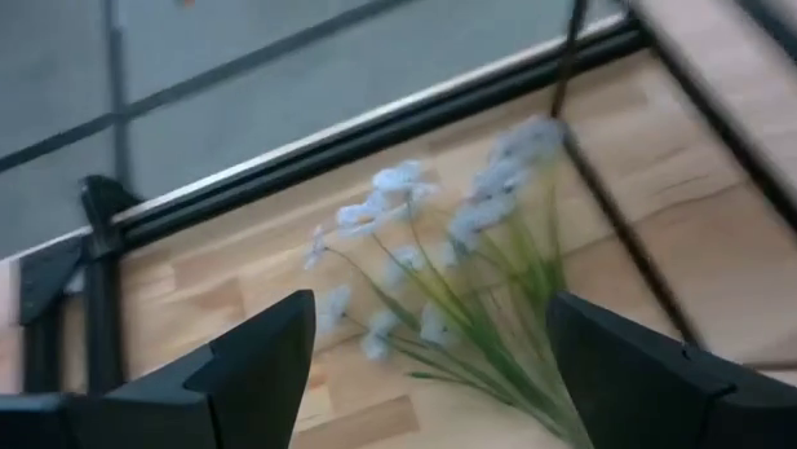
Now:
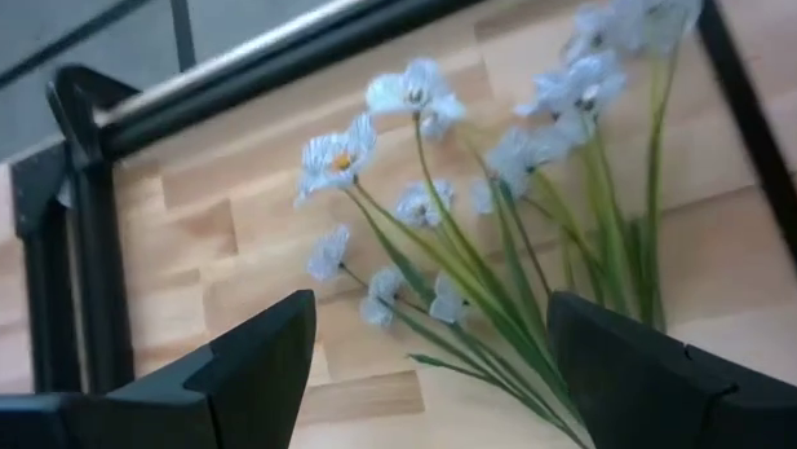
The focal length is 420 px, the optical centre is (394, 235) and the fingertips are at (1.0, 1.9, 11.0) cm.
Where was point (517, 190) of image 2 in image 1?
[470, 247]
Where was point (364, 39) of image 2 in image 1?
[351, 154]
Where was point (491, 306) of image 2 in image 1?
[469, 327]
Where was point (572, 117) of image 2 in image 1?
[500, 197]
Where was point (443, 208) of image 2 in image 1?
[426, 257]
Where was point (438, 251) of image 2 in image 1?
[426, 285]
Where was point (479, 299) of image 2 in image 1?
[459, 321]
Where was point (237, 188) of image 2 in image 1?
[245, 266]
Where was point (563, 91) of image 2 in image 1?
[492, 181]
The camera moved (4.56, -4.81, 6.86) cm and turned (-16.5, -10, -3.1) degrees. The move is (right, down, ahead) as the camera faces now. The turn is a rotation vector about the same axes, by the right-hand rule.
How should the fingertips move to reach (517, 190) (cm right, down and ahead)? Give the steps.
Same point in image 1: (470, 247)
Lens distortion: small
With the camera's turn undone = (470, 247) rotated by (16.5, 10, 3.1) degrees = (556, 127)
Disparity in y = 127 - 190 = -63 px
Pixels from centre = 127 - 235 = -108 px
Depth = (focal length × move down - pixels from centre × move ahead) / disparity = (420 × (-4.81) - (-108) × 6.86) / (-63) = (-2020.2 - (-740.88)) / (-63) = -1279.32 / (-63) = 20.3 cm
Right of the camera = (x - centre x) × depth / focal length = (517 - 394) × 20.3 / 420 = 5.9 cm
Down from the camera = (y - centre y) × depth / focal length = (190 - 235) × 20.3 / 420 = -2.2 cm
Offset = (right, down, depth) - fingertips = (5.9, -2.2, 20.3) - (1.0, 1.9, 11.0) = (4.9, -4.1, 9.3) cm
Would closing now pinch that exact spot? no
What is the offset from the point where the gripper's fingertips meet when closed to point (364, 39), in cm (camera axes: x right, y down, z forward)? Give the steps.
Same point in image 1: (351, 154)
Lens distortion: small
With the camera's turn undone = (351, 154) rotated by (16.5, 10, 3.1) degrees = (433, 17)
Disparity in x = 433 - 364 = 69 px
Pixels from centre = 433 - 394 = 39 px
Depth = (focal length × move right - pixels from centre × move ahead) / disparity = (420 × 4.56 - 39 × 6.86) / 69 = (1915.2 - 267.54) / 69 = 1647.66 / 69 = 23.9 cm
Right of the camera = (x - centre x) × depth / focal length = (364 - 394) × 23.9 / 420 = -1.7 cm
Down from the camera = (y - centre y) × depth / focal length = (39 - 235) × 23.9 / 420 = -11.2 cm
Offset = (right, down, depth) - fingertips = (-1.7, -11.2, 23.9) - (1.0, 1.9, 11.0) = (-2.7, -13.1, 12.9) cm
Would closing now pinch that exact spot? no
